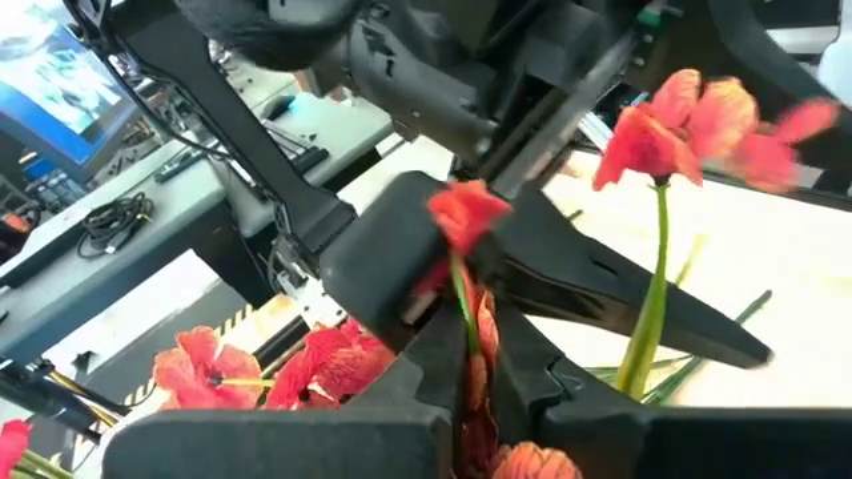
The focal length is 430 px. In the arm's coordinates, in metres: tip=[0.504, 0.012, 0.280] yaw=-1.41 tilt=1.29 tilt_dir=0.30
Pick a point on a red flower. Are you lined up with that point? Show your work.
Red flower: at (466, 214)
Spot straight below the gripper: (469, 318)
Error right in the picture ≈ 0.010 m
Error up in the picture ≈ 0.008 m
Picture right, in the arm's axes = (cos(yaw), sin(yaw)) = (cos(-1.41), sin(-1.41)) = (0.160, -0.987)
Picture up, in the arm's axes = (-sin(yaw), cos(yaw)) = (0.987, 0.160)
Move = error right × picture right + error up × picture up = 0.010 × (0.160, -0.987) + 0.008 × (0.987, 0.160) = (0.009, -0.009) m
Target = tip + move = (0.504, 0.012) + (0.009, -0.009) = (0.513, 0.003) m
Length of the move = √(0.009² + (-0.009)²) = 0.013 m
Lined up (within 0.02 m)? 0.013 < 0.02, so yes
